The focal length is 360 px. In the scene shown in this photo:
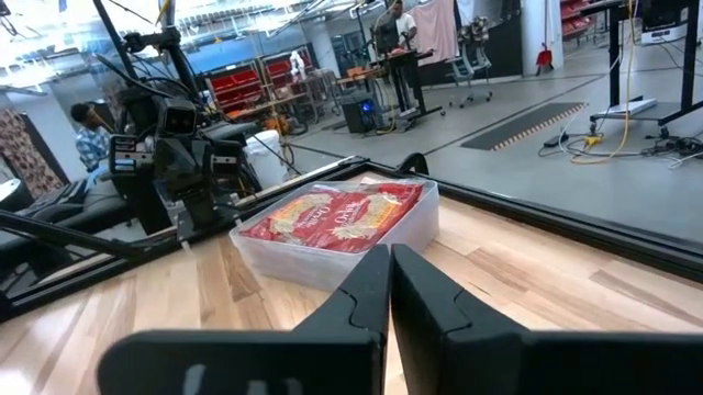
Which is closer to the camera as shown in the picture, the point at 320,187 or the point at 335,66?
the point at 320,187

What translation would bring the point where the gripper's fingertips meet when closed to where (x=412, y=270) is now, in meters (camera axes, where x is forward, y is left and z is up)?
(-0.025, -0.003, 0.002)

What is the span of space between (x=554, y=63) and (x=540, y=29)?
529 mm

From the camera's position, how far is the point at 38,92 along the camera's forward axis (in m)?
3.594

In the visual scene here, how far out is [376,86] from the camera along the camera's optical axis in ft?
16.086

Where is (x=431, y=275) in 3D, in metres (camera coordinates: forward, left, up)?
(0.081, -0.018, -0.017)

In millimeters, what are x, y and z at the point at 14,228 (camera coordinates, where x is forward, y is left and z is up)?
(576, 556, -48)

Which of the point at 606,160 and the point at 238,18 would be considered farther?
the point at 238,18

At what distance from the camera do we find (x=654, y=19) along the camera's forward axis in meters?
2.449

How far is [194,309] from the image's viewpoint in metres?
0.451

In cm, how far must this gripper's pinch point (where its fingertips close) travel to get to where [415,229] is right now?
33.3

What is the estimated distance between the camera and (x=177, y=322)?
1.434 ft

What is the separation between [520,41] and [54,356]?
5.840 metres

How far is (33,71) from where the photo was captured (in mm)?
3548

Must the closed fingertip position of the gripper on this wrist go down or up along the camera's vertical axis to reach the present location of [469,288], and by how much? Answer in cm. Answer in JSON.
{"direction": "down", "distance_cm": 7.4}

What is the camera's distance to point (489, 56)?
206.85 inches

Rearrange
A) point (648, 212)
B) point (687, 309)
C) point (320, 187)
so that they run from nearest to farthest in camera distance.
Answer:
point (687, 309) → point (320, 187) → point (648, 212)

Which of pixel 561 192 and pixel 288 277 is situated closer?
pixel 288 277

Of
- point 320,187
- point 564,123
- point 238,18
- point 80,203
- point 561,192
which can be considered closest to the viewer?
point 320,187

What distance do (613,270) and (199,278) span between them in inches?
20.66

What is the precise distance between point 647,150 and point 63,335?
327.4 cm

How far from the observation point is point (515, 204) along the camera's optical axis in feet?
1.559

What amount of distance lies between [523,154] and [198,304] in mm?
3167

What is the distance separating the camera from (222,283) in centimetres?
50.1

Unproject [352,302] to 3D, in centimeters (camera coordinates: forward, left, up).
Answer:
(6.8, 0.0, -2.0)

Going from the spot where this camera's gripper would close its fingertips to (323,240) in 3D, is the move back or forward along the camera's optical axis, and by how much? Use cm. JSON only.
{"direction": "forward", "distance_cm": 31.5}

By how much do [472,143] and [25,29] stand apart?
4.542 meters
